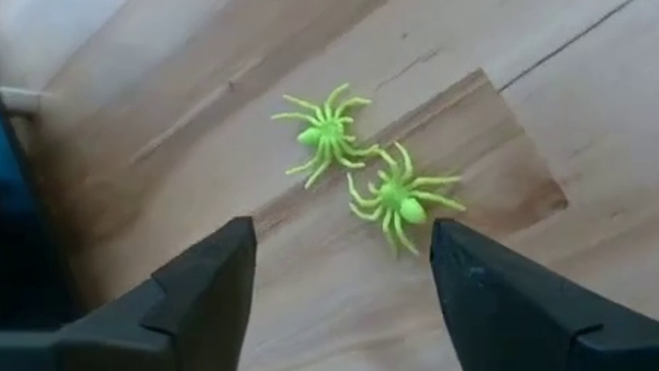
With 0.02m more along my pointing direction, would I still be short of the yellow-green spider seen at (x=398, y=199)? (yes/no)
Answer: yes
so is the yellow-green spider seen at (x=398, y=199) left of the tool tip or what
(yes/no)
Answer: no
